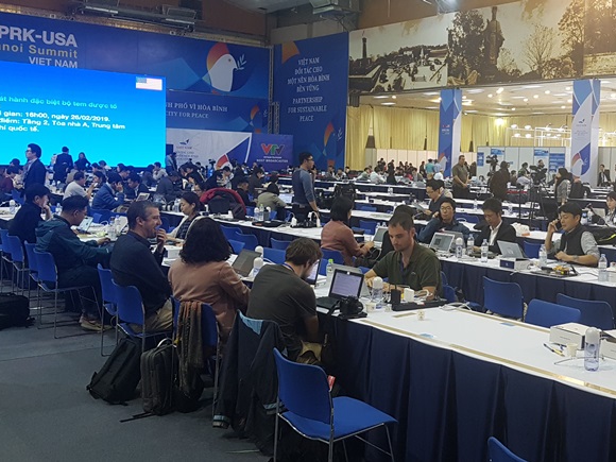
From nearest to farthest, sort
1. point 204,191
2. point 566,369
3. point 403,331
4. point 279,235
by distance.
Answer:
1. point 566,369
2. point 403,331
3. point 279,235
4. point 204,191

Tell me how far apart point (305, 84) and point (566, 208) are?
63.6 ft

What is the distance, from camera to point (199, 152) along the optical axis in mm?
22523

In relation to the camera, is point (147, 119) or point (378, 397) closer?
point (378, 397)

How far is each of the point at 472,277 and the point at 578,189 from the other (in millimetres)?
9579

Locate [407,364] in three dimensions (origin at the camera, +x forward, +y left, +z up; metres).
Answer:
(3.45, -0.47, -0.63)

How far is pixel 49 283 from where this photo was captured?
6.31 meters

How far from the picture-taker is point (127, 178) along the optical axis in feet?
49.3

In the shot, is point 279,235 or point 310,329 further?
point 279,235

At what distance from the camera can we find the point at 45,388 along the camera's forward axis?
4830 millimetres

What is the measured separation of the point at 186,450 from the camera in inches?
152

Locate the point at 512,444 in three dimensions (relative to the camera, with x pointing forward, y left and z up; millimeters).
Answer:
(2925, -811, -847)

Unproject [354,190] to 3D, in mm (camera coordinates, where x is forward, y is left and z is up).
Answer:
(14635, -920, 804)

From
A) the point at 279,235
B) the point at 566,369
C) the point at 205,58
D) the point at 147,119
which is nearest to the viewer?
the point at 566,369

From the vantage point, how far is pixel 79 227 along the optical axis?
804 centimetres

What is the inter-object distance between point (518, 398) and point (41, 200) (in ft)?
19.0

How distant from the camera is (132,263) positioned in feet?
15.7

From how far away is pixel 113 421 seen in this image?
168 inches

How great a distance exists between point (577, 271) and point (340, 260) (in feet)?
6.25

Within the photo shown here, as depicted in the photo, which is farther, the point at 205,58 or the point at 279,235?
the point at 205,58

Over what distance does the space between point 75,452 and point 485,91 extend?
20464mm

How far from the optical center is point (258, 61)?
83.5 ft

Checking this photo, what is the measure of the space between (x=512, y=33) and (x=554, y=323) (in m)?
15.8
